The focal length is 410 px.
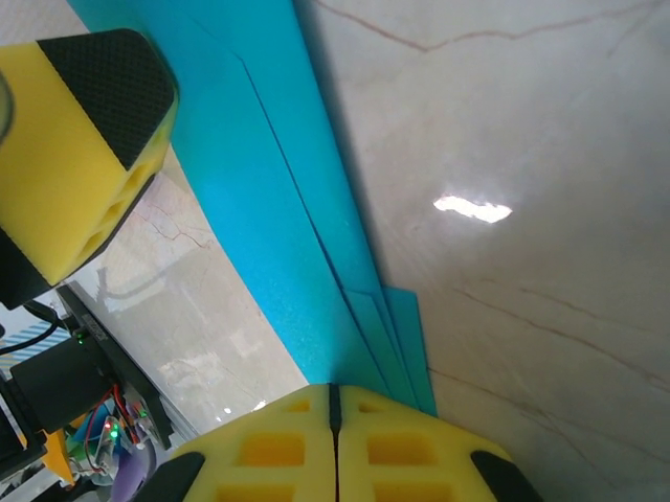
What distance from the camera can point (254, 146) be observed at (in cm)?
7.6

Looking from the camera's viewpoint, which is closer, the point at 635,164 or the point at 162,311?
the point at 635,164

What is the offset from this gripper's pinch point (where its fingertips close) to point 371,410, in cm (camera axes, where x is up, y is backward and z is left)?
(0.5, 1.6, -0.6)

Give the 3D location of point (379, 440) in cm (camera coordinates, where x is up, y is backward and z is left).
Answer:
(-3.2, -6.9, -0.8)

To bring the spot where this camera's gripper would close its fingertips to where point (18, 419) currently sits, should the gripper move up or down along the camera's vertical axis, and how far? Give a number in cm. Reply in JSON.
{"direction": "down", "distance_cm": 8.7}

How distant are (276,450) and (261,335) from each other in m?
0.046

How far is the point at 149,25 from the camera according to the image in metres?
0.082

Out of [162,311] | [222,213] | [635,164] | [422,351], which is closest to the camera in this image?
[635,164]

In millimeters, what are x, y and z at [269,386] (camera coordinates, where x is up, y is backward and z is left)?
(-41, -127, 19)

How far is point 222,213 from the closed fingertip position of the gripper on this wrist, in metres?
0.051

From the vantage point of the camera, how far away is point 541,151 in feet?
0.139

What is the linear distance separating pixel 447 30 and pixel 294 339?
0.071 meters

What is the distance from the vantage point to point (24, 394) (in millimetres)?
303

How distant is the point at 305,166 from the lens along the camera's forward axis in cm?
6.9

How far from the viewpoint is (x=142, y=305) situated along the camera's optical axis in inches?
7.96

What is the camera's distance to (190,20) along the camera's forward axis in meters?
0.073

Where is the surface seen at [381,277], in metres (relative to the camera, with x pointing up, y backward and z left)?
(-0.004, -0.069, -0.009)

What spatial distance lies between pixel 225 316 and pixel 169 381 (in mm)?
137

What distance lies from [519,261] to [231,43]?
0.056 m

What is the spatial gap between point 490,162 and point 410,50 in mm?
16

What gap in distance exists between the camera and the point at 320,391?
85mm

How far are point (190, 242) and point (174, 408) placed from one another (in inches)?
7.28

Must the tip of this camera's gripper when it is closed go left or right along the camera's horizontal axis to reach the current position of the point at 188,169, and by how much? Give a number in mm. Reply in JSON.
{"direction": "left", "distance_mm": 35}

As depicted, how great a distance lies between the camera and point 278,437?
7.0cm

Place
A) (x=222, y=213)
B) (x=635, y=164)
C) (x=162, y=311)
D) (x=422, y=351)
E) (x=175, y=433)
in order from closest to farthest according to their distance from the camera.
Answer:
(x=635, y=164) → (x=422, y=351) → (x=222, y=213) → (x=162, y=311) → (x=175, y=433)

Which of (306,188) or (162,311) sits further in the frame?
(162,311)

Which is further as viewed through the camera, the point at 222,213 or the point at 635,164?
the point at 222,213
